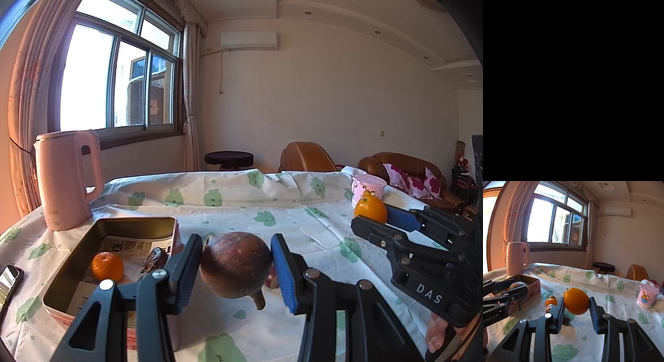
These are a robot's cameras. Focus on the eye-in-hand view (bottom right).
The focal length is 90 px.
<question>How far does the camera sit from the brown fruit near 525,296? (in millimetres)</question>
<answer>approximately 139 mm</answer>
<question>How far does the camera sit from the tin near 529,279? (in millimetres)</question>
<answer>approximately 362 mm</answer>
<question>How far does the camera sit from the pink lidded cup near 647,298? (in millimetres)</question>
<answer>approximately 235 mm</answer>
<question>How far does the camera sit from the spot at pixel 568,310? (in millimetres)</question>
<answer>approximately 103 mm</answer>
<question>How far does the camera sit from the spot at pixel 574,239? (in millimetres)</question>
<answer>approximately 2187 mm</answer>
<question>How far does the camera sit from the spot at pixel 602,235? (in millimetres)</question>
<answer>approximately 2367 mm</answer>
